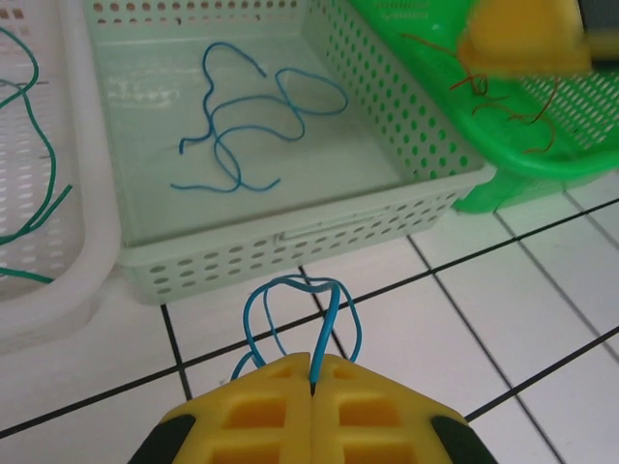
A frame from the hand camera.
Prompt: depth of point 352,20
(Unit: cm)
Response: Around 36.5 centimeters.

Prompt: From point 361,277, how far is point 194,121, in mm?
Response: Around 210 millimeters.

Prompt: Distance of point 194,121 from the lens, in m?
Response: Around 0.353 meters.

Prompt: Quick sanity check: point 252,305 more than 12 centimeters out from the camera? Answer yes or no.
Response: Yes.

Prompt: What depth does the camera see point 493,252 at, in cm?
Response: Around 33.0 centimeters.

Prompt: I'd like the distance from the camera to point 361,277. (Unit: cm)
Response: Around 29.2 centimeters.

